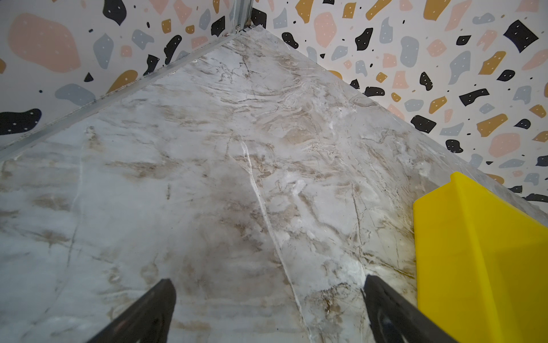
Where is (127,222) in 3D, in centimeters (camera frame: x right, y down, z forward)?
(-12.7, 3.6, 17.2)

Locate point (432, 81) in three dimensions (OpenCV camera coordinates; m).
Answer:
(0.368, -0.208, 0.435)

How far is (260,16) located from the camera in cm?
48.2

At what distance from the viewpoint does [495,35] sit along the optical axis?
359 millimetres

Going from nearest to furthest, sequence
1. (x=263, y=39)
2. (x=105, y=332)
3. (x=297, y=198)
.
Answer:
(x=105, y=332) → (x=297, y=198) → (x=263, y=39)

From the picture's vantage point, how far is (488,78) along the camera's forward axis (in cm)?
39.9

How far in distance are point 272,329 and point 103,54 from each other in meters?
0.370

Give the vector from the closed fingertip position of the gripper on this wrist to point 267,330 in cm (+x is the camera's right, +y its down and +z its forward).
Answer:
(-0.2, 7.1, 7.2)

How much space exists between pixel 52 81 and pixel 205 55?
0.200 metres

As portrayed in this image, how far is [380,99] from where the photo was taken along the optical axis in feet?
1.624

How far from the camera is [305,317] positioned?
181 millimetres

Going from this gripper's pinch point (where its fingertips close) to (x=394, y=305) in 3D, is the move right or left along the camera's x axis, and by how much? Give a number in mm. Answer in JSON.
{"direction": "right", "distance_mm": 48}

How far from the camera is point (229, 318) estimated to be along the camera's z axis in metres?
0.162

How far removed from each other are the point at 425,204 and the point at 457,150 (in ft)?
1.148

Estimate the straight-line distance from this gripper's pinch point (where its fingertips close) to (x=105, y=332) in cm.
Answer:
6.2

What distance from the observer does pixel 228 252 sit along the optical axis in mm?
187

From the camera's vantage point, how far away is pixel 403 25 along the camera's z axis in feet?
1.303

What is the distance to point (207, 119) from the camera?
26.2cm

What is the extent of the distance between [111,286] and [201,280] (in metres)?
0.065

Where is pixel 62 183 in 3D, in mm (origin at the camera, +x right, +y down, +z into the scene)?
(-184, 3, 170)

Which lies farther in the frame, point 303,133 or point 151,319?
point 303,133

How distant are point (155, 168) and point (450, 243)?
344mm

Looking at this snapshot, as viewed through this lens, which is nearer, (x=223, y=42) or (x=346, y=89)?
(x=223, y=42)

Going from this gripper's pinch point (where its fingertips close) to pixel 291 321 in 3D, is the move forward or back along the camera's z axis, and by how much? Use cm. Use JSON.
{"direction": "forward", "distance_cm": 8.1}

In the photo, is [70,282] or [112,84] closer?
[70,282]

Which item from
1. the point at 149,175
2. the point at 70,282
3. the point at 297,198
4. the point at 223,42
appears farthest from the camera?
the point at 223,42

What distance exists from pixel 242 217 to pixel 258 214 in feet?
0.060
